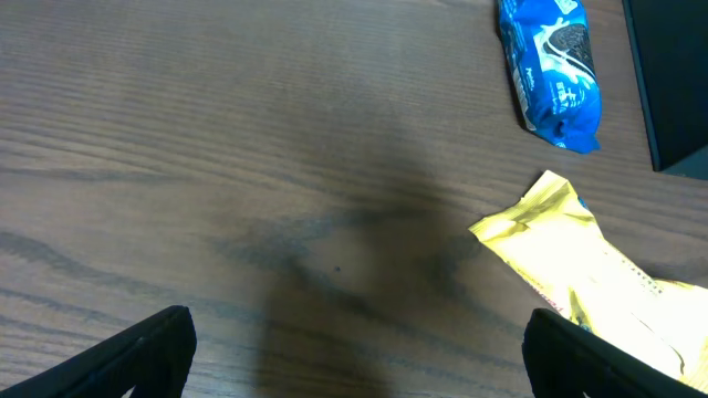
Test item: indicate whether the yellow packet at (637, 310) is located left or right of the gripper.
(1) right
(2) left
Answer: (1) right
Move the end effector until it points at the blue Oreo pack at (544, 23) — how far in each direction, sideways and vertical?
(1) 12.5 cm to the left, 7.3 cm down
(2) 12.5 cm to the right, 7.3 cm up
(3) 12.5 cm to the right, 7.3 cm down
(4) 12.5 cm to the left, 7.3 cm up
Answer: (2) 12.5 cm to the right, 7.3 cm up
What's the depth of the yellow packet at (637, 310) in this frame?
(1) 4.0 cm
(2) 1.9 cm
(3) 16.7 cm
(4) 8.2 cm
Answer: (3) 16.7 cm
How far ahead along the tool axis is the blue Oreo pack at (544, 23) from the TCP?
(1) 11.2 cm
(2) 6.5 cm
(3) 19.2 cm
(4) 3.8 cm
Answer: (3) 19.2 cm
